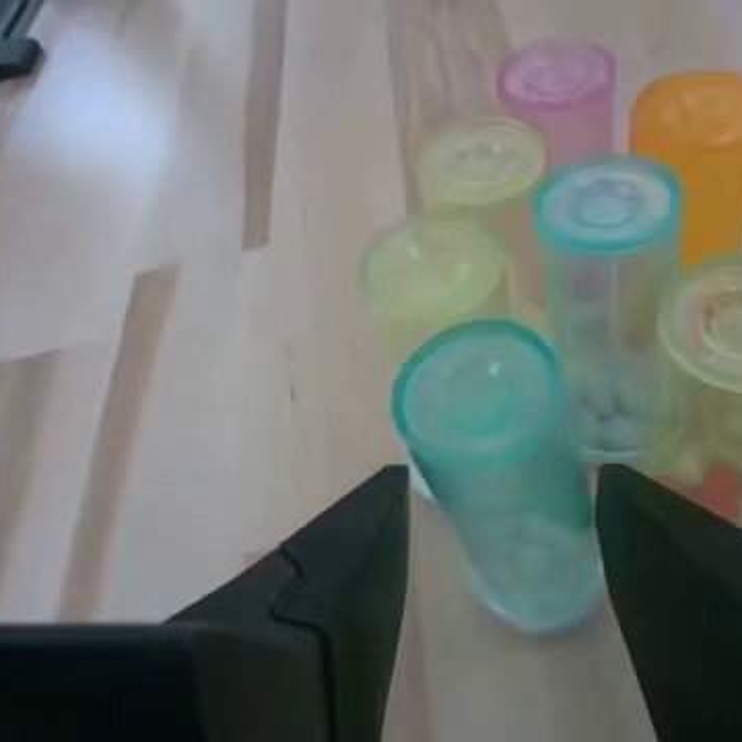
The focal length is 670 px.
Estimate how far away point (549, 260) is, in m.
0.102
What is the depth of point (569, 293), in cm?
10.4
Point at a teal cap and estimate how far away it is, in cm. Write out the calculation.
Position in the image: (606, 198)
Edge pixels: (536, 205), (681, 205)
Span in the image = 681 − 536 = 145 px
True span ≈ 2.1 cm
Distance = focal length × true span ÷ span in the image = 670 × 2.1 ÷ 145 = 9.7 cm
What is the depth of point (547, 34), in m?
0.249
